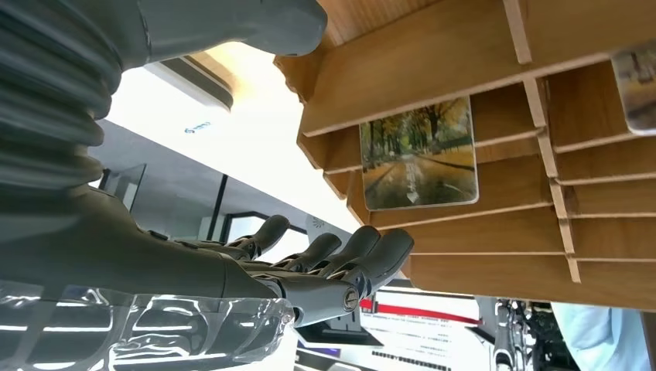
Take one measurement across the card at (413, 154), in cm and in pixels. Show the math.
True span ≈ 4.9 cm
Endpoints: (362, 160), (473, 149)
Span in pixels = √((473 - 362)² + (160 - 149)²) = 112 px
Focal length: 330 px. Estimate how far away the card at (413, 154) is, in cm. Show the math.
Distance from the camera = focal length · true span / span in pixels = 330 · 4.9 / 112 = 14.4 cm
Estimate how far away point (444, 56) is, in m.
0.124
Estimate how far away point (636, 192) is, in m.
0.127
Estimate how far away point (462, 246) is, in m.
0.184
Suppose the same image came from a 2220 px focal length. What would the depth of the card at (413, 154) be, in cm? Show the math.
Distance from the camera = focal length · true span / span in pixels = 2220 · 4.9 / 112 = 97.1 cm
